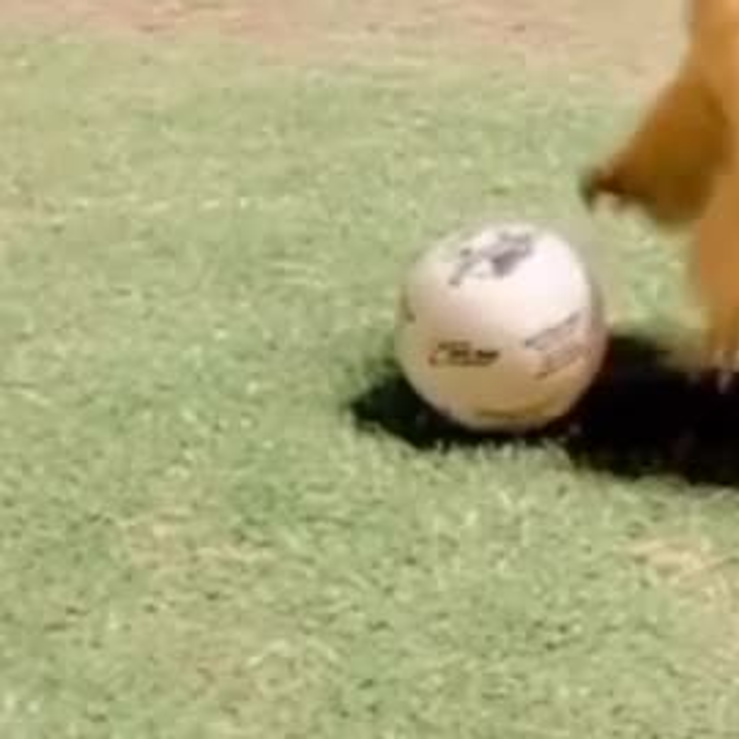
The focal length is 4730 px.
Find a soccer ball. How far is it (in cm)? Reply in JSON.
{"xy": [502, 327], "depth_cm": 484.0}
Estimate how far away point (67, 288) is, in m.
5.379
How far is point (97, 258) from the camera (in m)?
5.494
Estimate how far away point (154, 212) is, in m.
5.672
